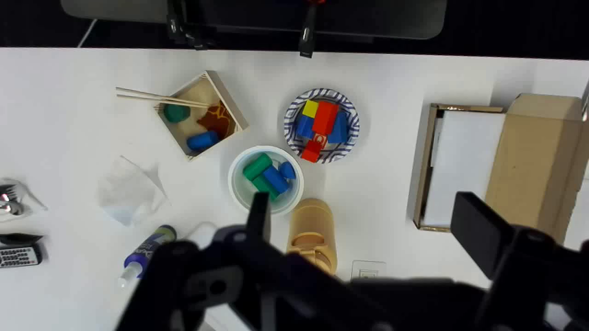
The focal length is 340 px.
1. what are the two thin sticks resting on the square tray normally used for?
picking up food
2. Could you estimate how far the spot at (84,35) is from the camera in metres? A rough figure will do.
about 1.40 meters
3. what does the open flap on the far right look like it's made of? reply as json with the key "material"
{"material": "cardboard"}
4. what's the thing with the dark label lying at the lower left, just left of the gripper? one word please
bottle
